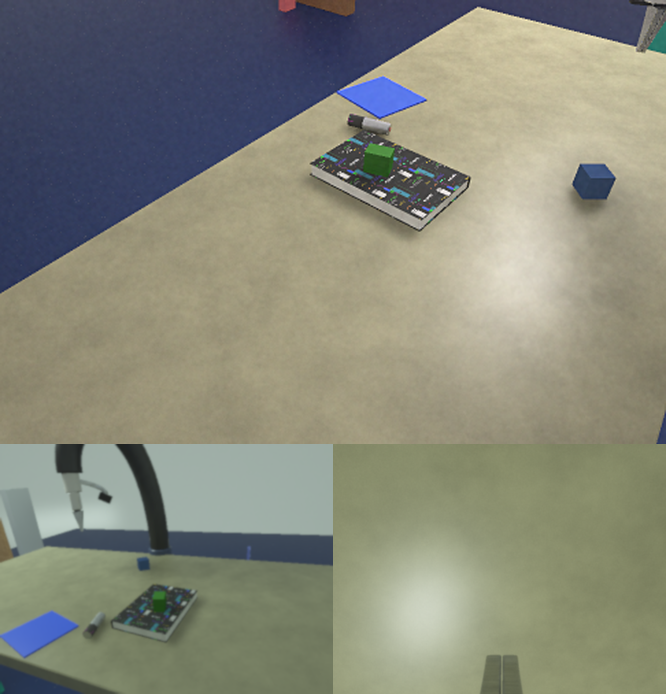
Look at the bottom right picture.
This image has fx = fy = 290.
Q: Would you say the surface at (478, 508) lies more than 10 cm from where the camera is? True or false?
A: True
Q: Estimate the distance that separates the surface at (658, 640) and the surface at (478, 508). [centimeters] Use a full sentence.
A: The estimated distance from the surface at (478, 508) to the surface at (658, 640) is 21.1 cm.
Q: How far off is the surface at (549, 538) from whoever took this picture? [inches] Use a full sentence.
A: The camera sees the surface at (549, 538) at a depth of 8.9 in.
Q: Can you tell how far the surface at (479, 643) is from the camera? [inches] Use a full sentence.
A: Looking through the camera, the surface at (479, 643) is about 10.6 in away.
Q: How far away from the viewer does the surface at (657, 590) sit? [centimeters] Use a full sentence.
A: The distance between the lens and the surface at (657, 590) is 24.9 cm.
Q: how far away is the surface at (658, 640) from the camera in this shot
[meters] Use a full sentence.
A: In camera coordinates, the surface at (658, 640) has a depth of 0.275 m.
